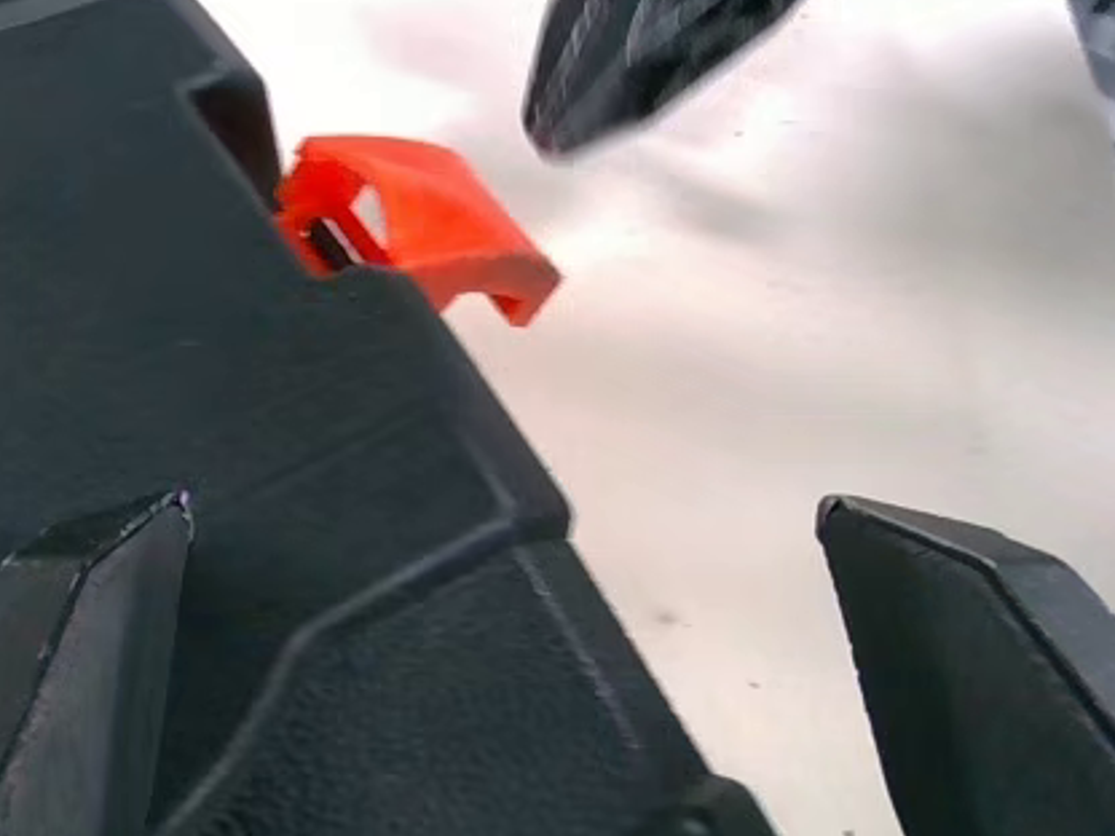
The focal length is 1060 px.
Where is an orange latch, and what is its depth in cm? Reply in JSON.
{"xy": [438, 226], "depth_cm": 14.0}
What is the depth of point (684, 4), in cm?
14.7
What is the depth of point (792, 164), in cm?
22.0
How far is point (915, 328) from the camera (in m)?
0.201
